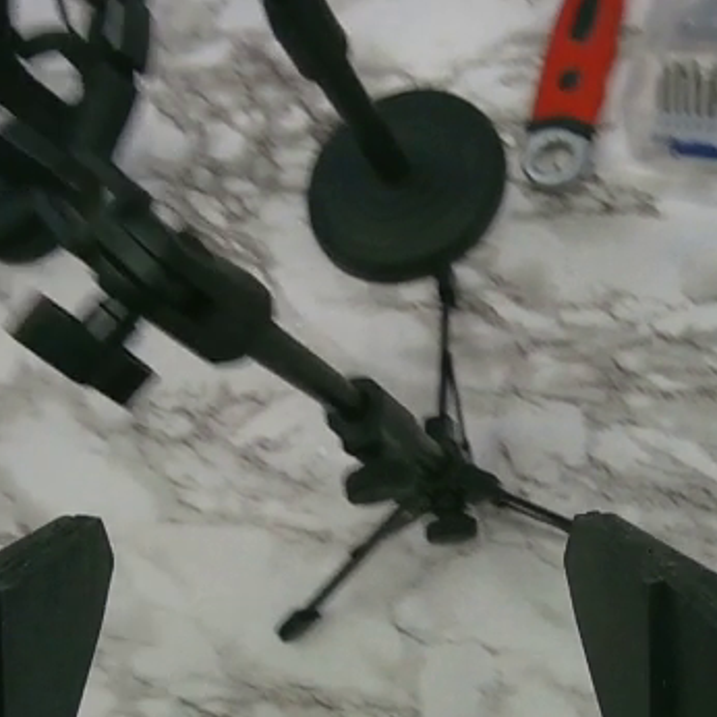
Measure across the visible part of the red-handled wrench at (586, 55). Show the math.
True size ≈ 3.4 cm
Opposite edges: (549, 48), (614, 61)
Size in pixels = √((614 − 549)² + (61 − 48)²) = 66 px
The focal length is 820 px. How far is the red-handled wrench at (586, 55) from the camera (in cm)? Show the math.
Distance = focal length × true size ÷ size in pixels = 820 × 3.4 ÷ 66 = 42.2 cm
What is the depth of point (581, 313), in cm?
38.8
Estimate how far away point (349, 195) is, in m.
0.431
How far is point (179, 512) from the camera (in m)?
0.437
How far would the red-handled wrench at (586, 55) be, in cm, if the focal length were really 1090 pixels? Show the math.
Distance = focal length × true size ÷ size in pixels = 1090 × 3.4 ÷ 66 = 56.2 cm
